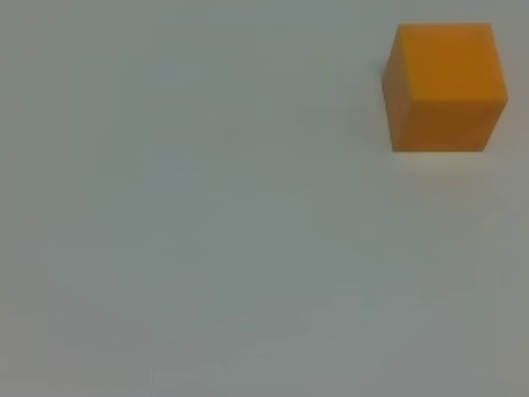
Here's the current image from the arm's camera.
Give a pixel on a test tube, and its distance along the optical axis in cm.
There isn't a test tube in this view.
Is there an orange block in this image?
Yes
